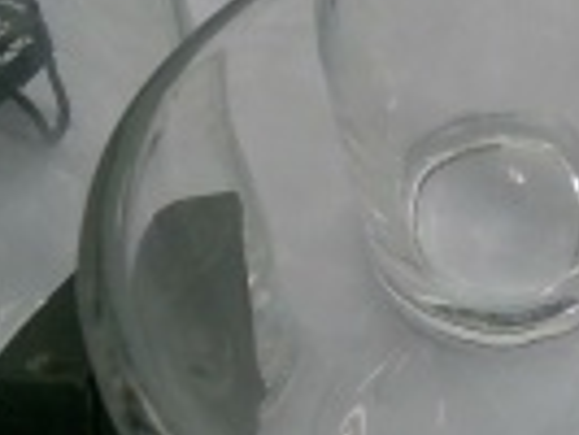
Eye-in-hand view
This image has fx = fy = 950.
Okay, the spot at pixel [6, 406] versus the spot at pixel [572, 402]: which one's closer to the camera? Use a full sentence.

Of the spot at pixel [6, 406] and the spot at pixel [572, 402], nearest the camera position is the spot at pixel [6, 406].

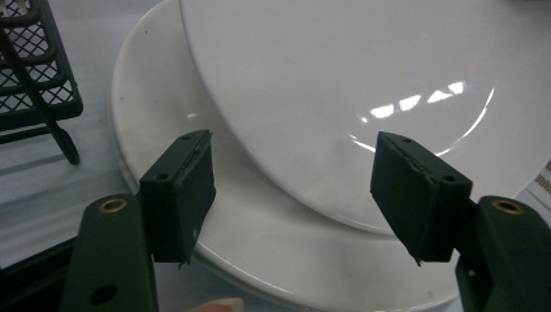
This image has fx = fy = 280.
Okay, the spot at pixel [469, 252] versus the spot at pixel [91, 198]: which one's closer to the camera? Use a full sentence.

Of the spot at pixel [469, 252] and the spot at pixel [91, 198], nearest the camera position is the spot at pixel [469, 252].

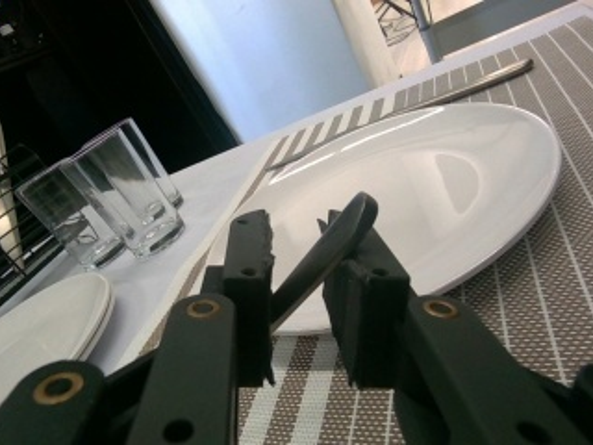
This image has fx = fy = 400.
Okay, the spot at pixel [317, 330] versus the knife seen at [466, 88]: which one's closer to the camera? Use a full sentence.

Of the spot at pixel [317, 330] and the knife seen at [466, 88], nearest the camera position is the spot at pixel [317, 330].

